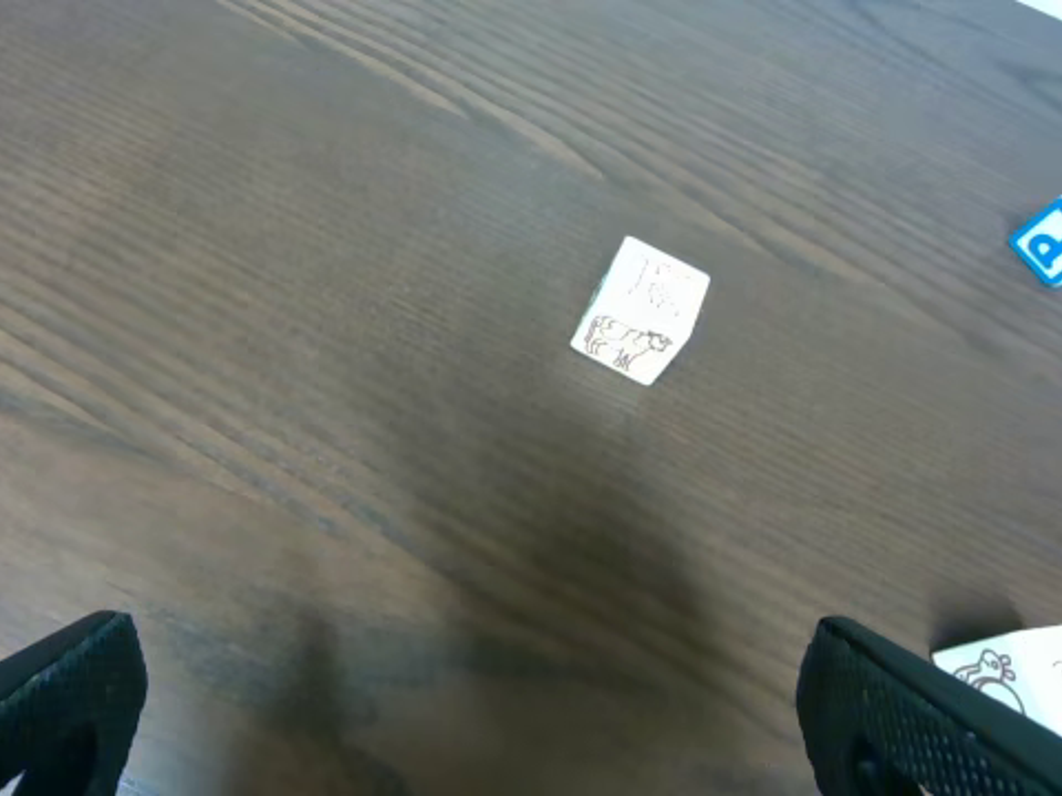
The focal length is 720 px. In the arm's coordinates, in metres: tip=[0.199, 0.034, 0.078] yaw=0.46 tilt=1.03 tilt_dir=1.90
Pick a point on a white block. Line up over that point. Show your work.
White block: at (644, 308)
Going straight down, the gripper lands at: (376, 735)
Gap right in the picture ~ 0.069 m
Gap up in the picture ~ 0.117 m
Picture right, in the arm's axes = (cos(yaw), sin(yaw)) = (cos(0.46), sin(0.46)) = (0.896, 0.444)
Picture up, in the arm's axes = (-sin(yaw), cos(yaw)) = (-0.444, 0.896)
Move = gap right * picture right + gap up * picture up = 0.069 * (0.896, 0.444) + 0.117 * (-0.444, 0.896) = (0.010, 0.135) m
Goal = tip + move = (0.199, 0.034) + (0.010, 0.135) = (0.209, 0.169) m
Length of the move = sqrt(0.010**2 + 0.135**2) = 0.135 m
Lined up before the move (within 0.02 m)? 0.135 >= 0.02, so no
